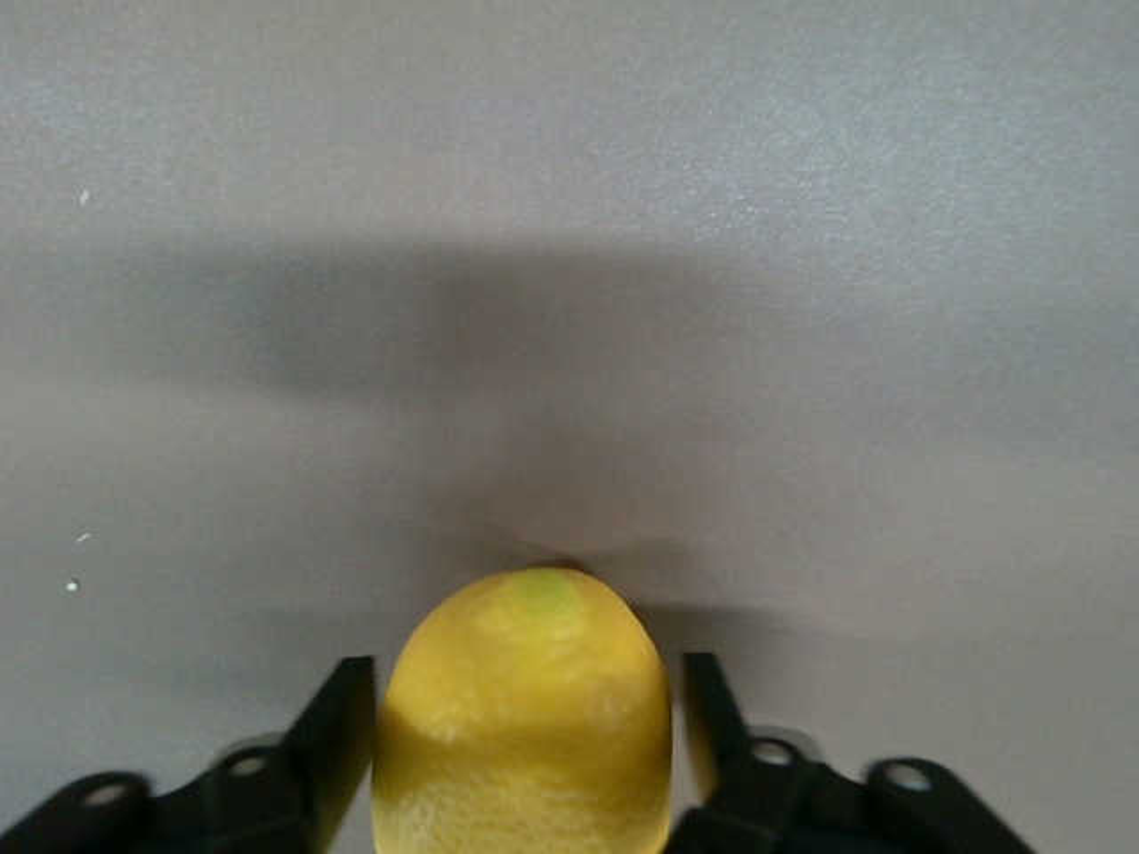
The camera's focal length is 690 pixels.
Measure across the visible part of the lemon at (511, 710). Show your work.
Physical size ≈ 5.9 cm
Edges: (379, 710), (670, 710)
Size in the image = 670 − 379 = 291 px
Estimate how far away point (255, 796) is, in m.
0.101
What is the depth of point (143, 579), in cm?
17.7
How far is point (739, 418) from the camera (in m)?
0.151
